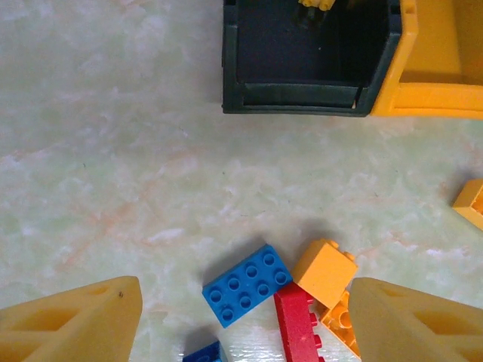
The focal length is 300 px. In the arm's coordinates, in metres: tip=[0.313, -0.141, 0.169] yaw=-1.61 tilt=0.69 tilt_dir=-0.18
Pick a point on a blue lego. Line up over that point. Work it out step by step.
Blue lego: pixel (247, 285)
Going straight down, the gripper lands at: (225, 248)
Offset right in the picture ~ 0.017 m
Offset up in the picture ~ -0.026 m
Picture right, in the arm's axes = (cos(yaw), sin(yaw)) = (cos(-1.61), sin(-1.61)) = (-0.039, -0.999)
Picture up, in the arm's axes = (-sin(yaw), cos(yaw)) = (0.999, -0.039)
Move = offset right * picture right + offset up * picture up = 0.017 * (-0.039, -0.999) + (-0.026) * (0.999, -0.039) = (-0.027, -0.016) m
Target = tip + move = (0.313, -0.141) + (-0.027, -0.016) = (0.286, -0.157) m
Distance to move = sqrt((-0.027)**2 + (-0.016)**2) = 0.031 m
Already lined up (within 0.02 m)? 0.031 >= 0.02, so no
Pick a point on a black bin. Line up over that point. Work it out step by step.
Black bin: pixel (302, 56)
Going straight down, the gripper lands at: (225, 248)
Offset right in the picture ~ 0.067 m
Offset up in the picture ~ 0.173 m
Picture right, in the arm's axes = (cos(yaw), sin(yaw)) = (cos(-1.61), sin(-1.61)) = (-0.039, -0.999)
Picture up, in the arm's axes = (-sin(yaw), cos(yaw)) = (0.999, -0.039)
Move = offset right * picture right + offset up * picture up = 0.067 * (-0.039, -0.999) + 0.173 * (0.999, -0.039) = (0.170, -0.074) m
Target = tip + move = (0.313, -0.141) + (0.170, -0.074) = (0.483, -0.215) m
Distance to move = sqrt(0.170**2 + (-0.074)**2) = 0.185 m
Already lined up (within 0.02 m)? 0.185 >= 0.02, so no
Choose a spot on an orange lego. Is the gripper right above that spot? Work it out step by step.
Orange lego: pixel (324, 270)
Going straight down, the gripper lands at: (225, 248)
Offset right in the picture ~ 0.074 m
Offset up in the picture ~ -0.014 m
Picture right, in the arm's axes = (cos(yaw), sin(yaw)) = (cos(-1.61), sin(-1.61)) = (-0.039, -0.999)
Picture up, in the arm's axes = (-sin(yaw), cos(yaw)) = (0.999, -0.039)
Move = offset right * picture right + offset up * picture up = 0.074 * (-0.039, -0.999) + (-0.014) * (0.999, -0.039) = (-0.017, -0.073) m
Target = tip + move = (0.313, -0.141) + (-0.017, -0.073) = (0.296, -0.214) m
Distance to move = sqrt((-0.017)**2 + (-0.073)**2) = 0.075 m
Lined up (within 0.02 m)? 0.075 >= 0.02, so no
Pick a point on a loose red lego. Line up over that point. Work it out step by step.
Loose red lego: pixel (298, 324)
Going straight down, the gripper lands at: (225, 248)
Offset right in the picture ~ 0.053 m
Offset up in the picture ~ -0.053 m
Picture right, in the arm's axes = (cos(yaw), sin(yaw)) = (cos(-1.61), sin(-1.61)) = (-0.039, -0.999)
Picture up, in the arm's axes = (-sin(yaw), cos(yaw)) = (0.999, -0.039)
Move = offset right * picture right + offset up * picture up = 0.053 * (-0.039, -0.999) + (-0.053) * (0.999, -0.039) = (-0.055, -0.051) m
Target = tip + move = (0.313, -0.141) + (-0.055, -0.051) = (0.258, -0.192) m
Distance to move = sqrt((-0.055)**2 + (-0.051)**2) = 0.075 m
Already lined up (within 0.02 m)? 0.075 >= 0.02, so no
